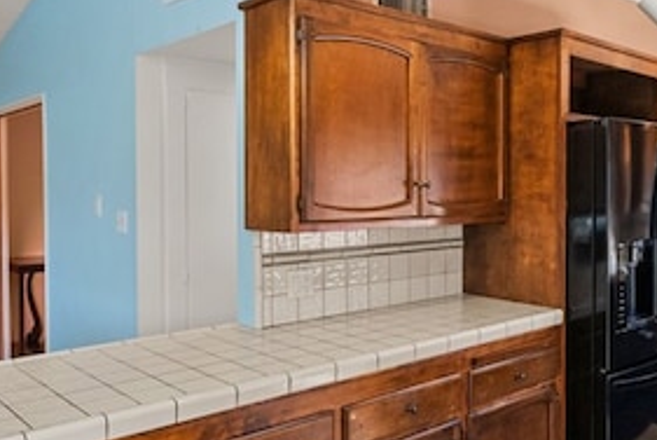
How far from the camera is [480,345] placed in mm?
2483

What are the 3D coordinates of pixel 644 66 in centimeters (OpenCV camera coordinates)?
(151, -74, 307)

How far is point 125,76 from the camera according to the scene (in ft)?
11.3

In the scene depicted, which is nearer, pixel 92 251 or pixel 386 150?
pixel 386 150

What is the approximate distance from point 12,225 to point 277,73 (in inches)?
157

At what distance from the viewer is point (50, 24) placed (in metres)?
4.28

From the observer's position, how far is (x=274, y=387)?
6.57 ft

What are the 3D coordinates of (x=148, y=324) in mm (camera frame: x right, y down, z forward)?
(-748, 451, 3332)

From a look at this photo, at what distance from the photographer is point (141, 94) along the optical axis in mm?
3336

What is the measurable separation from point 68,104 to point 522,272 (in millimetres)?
2595

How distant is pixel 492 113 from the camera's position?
9.32 ft

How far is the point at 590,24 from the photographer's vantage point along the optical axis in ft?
12.5

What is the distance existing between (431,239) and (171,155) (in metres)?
1.25

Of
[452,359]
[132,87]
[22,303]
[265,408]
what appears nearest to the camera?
[265,408]

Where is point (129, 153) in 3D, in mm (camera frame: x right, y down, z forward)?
(-841, -304, 3360)

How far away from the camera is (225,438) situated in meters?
1.95

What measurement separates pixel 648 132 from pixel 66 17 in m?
3.07

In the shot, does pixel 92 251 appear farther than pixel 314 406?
Yes

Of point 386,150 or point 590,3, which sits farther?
point 590,3

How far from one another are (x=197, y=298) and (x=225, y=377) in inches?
58.4

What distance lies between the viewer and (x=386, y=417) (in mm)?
2243

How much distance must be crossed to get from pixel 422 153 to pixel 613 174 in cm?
78

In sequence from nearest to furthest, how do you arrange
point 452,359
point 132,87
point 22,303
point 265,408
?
point 265,408
point 452,359
point 132,87
point 22,303
